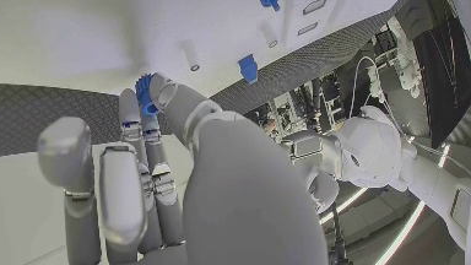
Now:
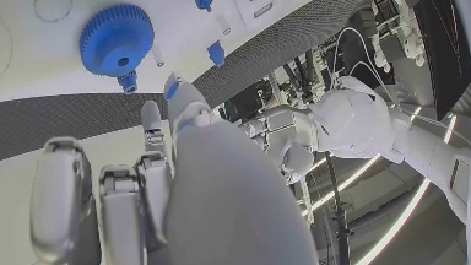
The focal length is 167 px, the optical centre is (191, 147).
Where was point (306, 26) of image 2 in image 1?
[327, 53]
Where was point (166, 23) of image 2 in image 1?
[211, 16]
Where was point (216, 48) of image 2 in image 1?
[249, 62]
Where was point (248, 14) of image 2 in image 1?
[294, 29]
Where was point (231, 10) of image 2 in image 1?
[279, 20]
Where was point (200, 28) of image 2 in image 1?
[243, 34]
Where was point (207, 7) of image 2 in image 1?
[274, 5]
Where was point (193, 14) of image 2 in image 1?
[243, 13]
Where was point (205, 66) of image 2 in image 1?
[228, 82]
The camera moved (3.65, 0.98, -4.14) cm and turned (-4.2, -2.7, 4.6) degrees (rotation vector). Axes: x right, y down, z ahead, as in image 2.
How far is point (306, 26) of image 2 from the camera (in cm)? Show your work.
Same point in image 1: (327, 53)
Lens distortion: too large to triangulate
Depth by eye ~ 27.5 cm
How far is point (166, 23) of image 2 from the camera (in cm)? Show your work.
Same point in image 1: (211, 16)
Lens distortion: too large to triangulate
Depth by eye ~ 13.9 cm
